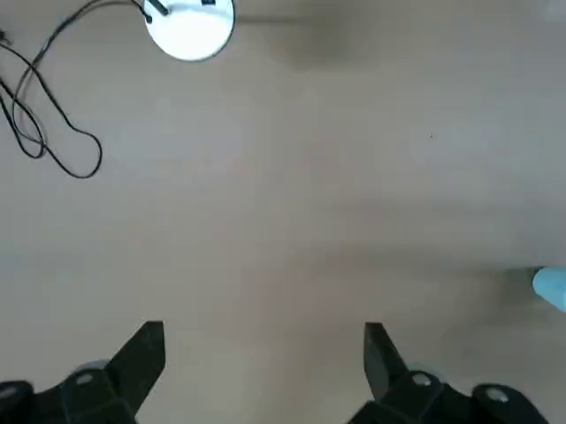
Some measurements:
**Question:** Is the point at x=11, y=176 less than 11 inches from the camera? Yes or no?
**Answer:** No

**Question:** What is the depth value of the point at x=253, y=348 in inches? Tell me briefly.
**Answer:** That's 24.5 inches.

**Question:** What's the distance to the point at x=320, y=33 from the camera position in inches? Tell me briefly.
**Answer:** The camera is 21.7 inches from the point at x=320, y=33.

**Question:** How far from the camera would you say the point at x=483, y=227 is in inches? Tell me briefly.
**Answer:** It's 23.5 inches away.

**Question:** What distance is the point at x=357, y=362 from the camera at in inches? Tell me briefly.
**Answer:** The camera is 24.7 inches from the point at x=357, y=362.

**Question:** What's the distance from my viewpoint to the point at x=472, y=283 in inches? Tell me briefly.
**Answer:** Somewhere near 24.0 inches.

**Question:** Does the point at x=143, y=314 lie beyond 32 inches of the camera? Yes or no?
**Answer:** No

